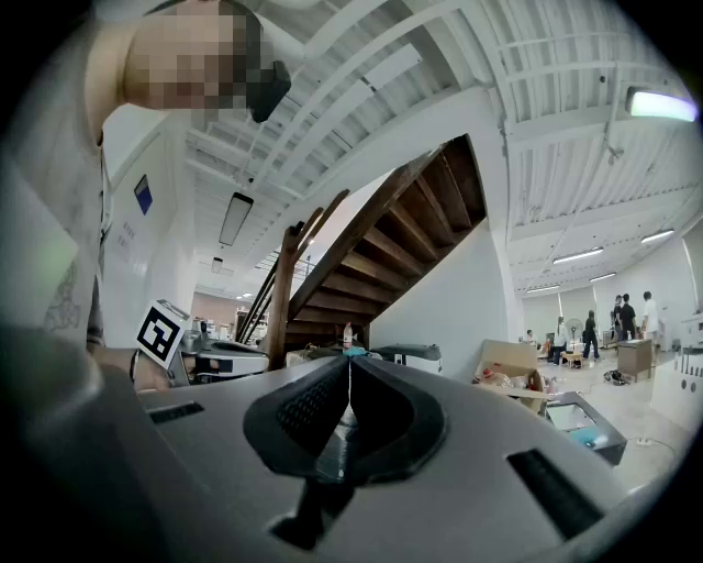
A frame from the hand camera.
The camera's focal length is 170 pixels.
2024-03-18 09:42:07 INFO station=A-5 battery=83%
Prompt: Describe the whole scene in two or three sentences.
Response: A dark gripper is in the foreground of a wide, round fisheye view, with a person whose face is pixelated leaning in at the left. Behind it are a brown staircase, white walls and an open cardboard box with things in it. Several people are standing in the background on the right.

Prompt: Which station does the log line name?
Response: The log line names station A-5.

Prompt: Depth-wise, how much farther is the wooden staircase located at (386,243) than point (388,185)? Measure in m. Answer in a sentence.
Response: Behind point (388,185), at a greater camera distance, sits the wooden staircase located at (386,243), by 0.35 metres.

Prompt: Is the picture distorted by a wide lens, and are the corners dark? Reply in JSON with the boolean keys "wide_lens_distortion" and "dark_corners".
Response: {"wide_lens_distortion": true, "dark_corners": true}

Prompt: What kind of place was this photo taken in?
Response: It was taken indoors, in a large room with white walls and a white beamed ceiling.

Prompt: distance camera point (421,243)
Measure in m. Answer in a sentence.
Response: In this image, the depth of point (421,243) is roughly 1.52 metres.

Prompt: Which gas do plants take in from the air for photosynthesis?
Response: Carbon dioxide

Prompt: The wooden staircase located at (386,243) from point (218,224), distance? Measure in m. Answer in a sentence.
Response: The vector from the wooden staircase located at (386,243) to point (218,224) has a length of 2.51 metres.

